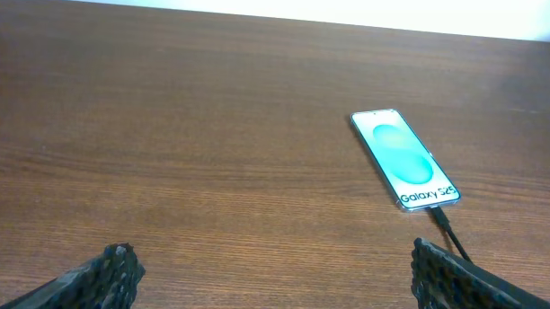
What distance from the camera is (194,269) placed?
0.242 m

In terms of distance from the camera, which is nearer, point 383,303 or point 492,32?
point 383,303

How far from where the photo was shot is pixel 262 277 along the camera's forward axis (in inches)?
9.51

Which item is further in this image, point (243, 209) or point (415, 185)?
point (415, 185)

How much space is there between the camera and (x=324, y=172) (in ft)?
1.056

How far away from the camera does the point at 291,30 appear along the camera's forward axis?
546mm

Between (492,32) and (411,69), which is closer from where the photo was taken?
(411,69)

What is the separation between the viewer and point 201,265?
0.244 metres

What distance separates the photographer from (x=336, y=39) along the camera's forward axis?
535mm

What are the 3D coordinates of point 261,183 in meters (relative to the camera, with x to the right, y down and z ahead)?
(-0.015, 0.030, 0.305)

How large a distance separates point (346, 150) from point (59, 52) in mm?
446

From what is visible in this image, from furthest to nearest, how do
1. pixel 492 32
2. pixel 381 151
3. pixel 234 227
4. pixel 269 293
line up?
1. pixel 492 32
2. pixel 381 151
3. pixel 234 227
4. pixel 269 293

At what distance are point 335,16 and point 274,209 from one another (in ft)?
1.504

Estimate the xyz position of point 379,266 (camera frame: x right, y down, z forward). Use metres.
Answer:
(0.092, 0.099, 0.254)

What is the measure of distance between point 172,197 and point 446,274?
25.5cm

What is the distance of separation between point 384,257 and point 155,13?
1.851 feet

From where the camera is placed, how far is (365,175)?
0.323m

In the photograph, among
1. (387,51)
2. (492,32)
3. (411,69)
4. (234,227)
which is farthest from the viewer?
(492,32)

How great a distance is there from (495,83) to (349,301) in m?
0.458

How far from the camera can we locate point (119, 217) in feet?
0.879

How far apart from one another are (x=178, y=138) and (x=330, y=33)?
1.206ft

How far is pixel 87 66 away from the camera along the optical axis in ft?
1.388

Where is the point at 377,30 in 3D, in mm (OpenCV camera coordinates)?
(204, -245, 575)
